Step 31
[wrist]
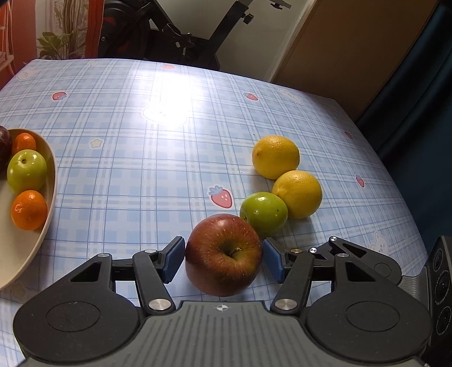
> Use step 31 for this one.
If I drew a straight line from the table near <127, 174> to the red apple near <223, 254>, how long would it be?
13.8 cm
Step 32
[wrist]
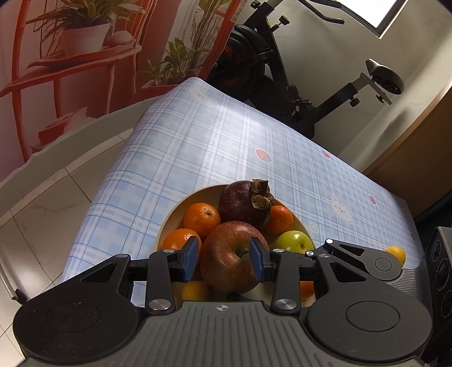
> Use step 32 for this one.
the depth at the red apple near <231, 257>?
13.7 cm
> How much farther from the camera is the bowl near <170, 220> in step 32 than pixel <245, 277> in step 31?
6.3 cm
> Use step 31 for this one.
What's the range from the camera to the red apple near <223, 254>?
12.7 cm
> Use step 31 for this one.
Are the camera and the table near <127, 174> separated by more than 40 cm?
no
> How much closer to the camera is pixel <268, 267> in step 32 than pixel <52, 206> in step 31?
3.3 cm
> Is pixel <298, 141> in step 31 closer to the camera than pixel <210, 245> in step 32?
no
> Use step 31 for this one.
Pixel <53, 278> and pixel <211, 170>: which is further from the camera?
pixel <211, 170>
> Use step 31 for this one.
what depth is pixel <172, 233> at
18.7 cm
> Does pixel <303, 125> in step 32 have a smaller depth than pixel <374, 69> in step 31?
no
